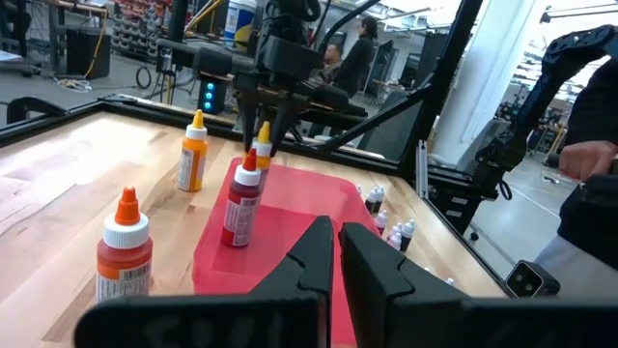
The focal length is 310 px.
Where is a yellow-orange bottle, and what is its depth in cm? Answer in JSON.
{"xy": [194, 153], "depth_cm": 46.7}
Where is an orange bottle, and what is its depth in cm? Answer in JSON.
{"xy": [124, 255], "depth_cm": 22.9}
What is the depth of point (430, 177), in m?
0.887
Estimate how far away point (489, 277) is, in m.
0.484
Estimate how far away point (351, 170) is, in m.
0.825
